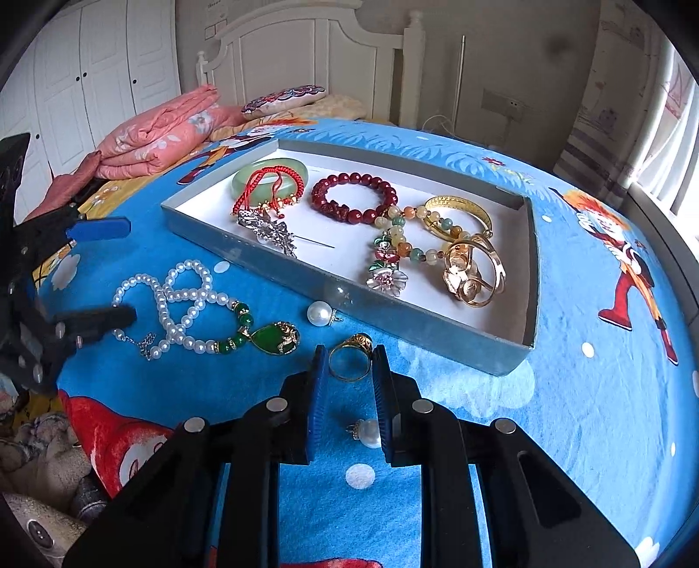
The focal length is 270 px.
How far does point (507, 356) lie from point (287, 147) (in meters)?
0.31

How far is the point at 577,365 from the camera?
12.2 centimetres

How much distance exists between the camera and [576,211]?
0.857 ft

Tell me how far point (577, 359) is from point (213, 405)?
0.713 ft

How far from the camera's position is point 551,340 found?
5.37 inches

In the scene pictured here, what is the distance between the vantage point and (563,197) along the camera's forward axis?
28.7 centimetres

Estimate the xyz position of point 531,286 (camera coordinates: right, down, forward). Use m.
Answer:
(0.105, -0.001, 0.132)

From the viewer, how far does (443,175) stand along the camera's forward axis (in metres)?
0.23

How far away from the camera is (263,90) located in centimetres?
116.1

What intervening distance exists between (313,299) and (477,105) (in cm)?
111.5

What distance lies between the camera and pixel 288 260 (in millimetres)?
140

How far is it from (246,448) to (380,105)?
4.154 ft

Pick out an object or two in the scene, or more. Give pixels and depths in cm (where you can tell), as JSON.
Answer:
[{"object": "grey tray", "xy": [531, 280], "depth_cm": 13.7}, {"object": "gold ring", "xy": [350, 356]}]

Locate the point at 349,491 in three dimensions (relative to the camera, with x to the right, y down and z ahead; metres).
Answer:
(-0.001, 0.085, 0.090)

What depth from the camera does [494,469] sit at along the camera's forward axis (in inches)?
2.16

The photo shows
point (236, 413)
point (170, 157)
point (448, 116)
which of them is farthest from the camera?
point (448, 116)

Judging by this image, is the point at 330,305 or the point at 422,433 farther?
the point at 330,305

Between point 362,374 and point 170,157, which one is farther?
point 170,157
